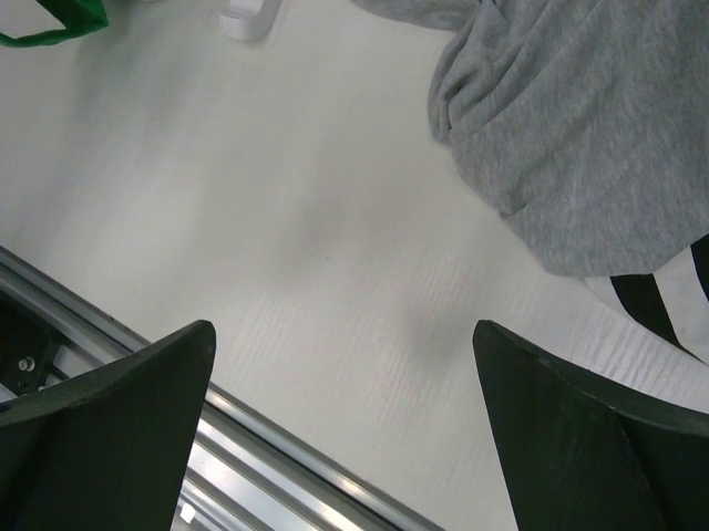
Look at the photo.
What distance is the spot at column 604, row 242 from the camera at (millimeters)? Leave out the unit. 224
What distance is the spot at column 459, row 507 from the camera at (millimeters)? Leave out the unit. 269
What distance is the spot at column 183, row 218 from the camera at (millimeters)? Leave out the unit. 355
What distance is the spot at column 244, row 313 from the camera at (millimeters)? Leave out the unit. 330
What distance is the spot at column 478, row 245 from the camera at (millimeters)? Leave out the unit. 276
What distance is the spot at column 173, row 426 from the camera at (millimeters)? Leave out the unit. 114
